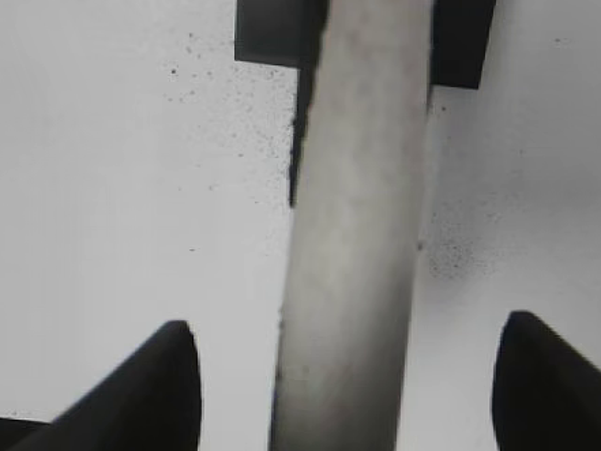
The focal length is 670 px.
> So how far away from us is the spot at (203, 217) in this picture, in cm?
24.3 cm.
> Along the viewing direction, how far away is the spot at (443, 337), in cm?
25.5 cm.
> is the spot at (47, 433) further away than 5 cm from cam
Yes.
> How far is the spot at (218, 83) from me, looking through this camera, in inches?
8.8 in.
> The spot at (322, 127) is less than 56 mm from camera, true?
No.
